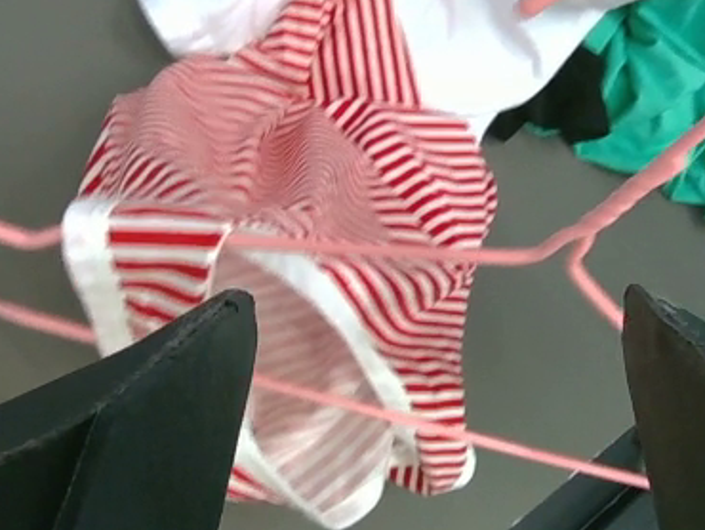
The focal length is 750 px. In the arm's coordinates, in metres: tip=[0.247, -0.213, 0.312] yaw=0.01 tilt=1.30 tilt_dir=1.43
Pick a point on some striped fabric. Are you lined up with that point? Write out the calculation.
Striped fabric: at (300, 136)
Going straight down, the gripper lands at: (174, 432)
Error right in the picture ≈ 0.034 m
Error up in the picture ≈ 0.150 m
Picture right, in the arm's axes = (cos(yaw), sin(yaw)) = (cos(0.01), sin(0.01)) = (1.000, 0.010)
Picture up, in the arm's axes = (-sin(yaw), cos(yaw)) = (-0.010, 1.000)
Move = error right × picture right + error up × picture up = 0.034 × (1.000, 0.010) + 0.150 × (-0.010, 1.000) = (0.033, 0.150) m
Target = tip + move = (0.247, -0.213) + (0.033, 0.150) = (0.280, -0.063) m
Distance to move = √(0.033² + 0.150²) = 0.154 m
Lined up (within 0.02 m)? 0.154 ≥ 0.02, so no
